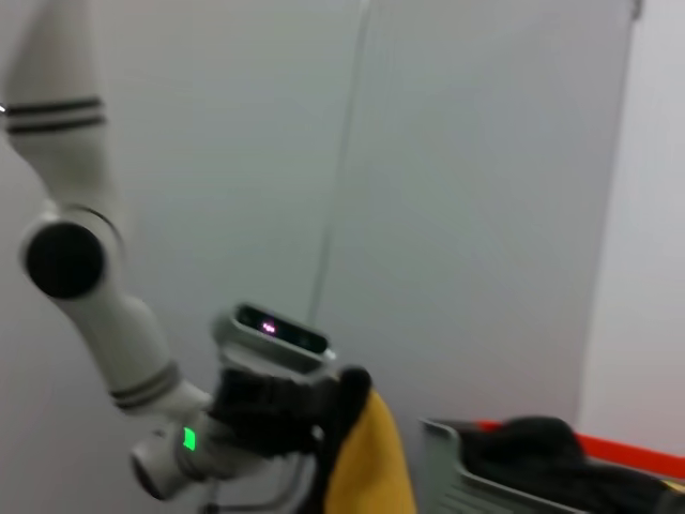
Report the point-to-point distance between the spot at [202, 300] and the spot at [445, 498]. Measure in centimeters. 35.2cm
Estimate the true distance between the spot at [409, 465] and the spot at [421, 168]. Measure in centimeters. 38.9cm
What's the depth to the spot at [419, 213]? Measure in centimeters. 85.3cm
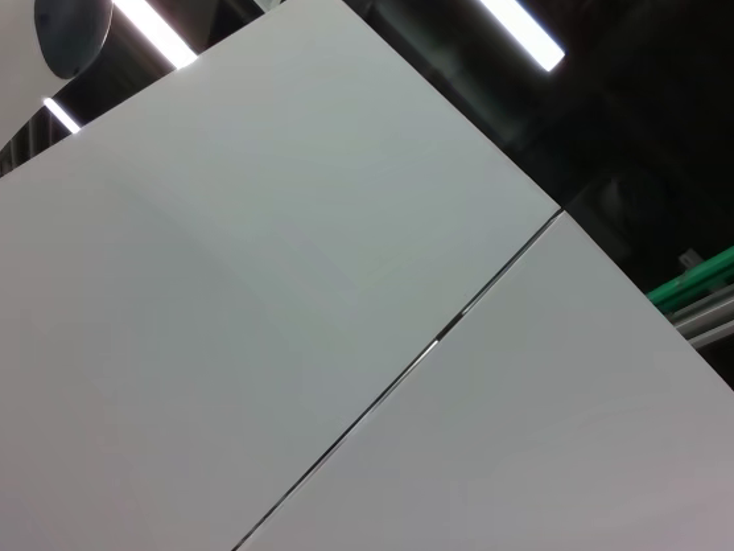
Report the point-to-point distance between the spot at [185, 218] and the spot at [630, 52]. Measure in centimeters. 247.9cm
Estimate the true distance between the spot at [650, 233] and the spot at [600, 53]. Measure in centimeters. 71.2cm
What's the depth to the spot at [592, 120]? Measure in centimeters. 304.3cm
